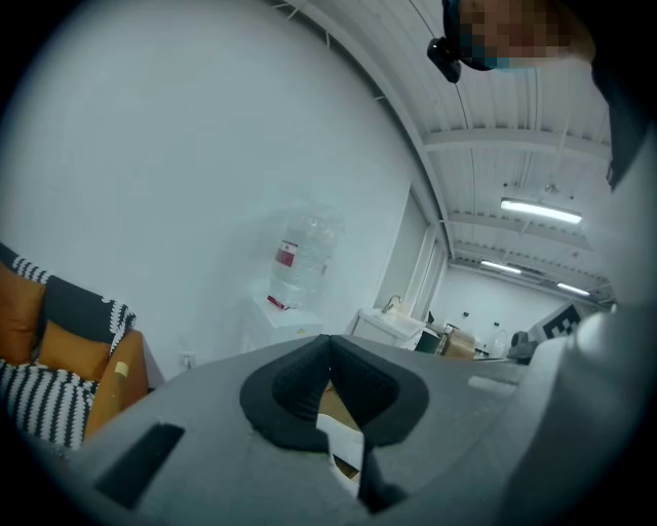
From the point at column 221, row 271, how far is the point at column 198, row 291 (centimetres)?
~15 cm

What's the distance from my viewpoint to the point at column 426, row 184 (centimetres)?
~213 cm

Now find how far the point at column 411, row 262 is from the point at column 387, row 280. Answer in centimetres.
~96 cm

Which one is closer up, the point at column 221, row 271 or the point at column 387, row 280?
the point at column 221, row 271

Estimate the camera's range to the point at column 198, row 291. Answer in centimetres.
~60 cm

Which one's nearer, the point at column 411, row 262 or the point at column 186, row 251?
the point at column 186, row 251

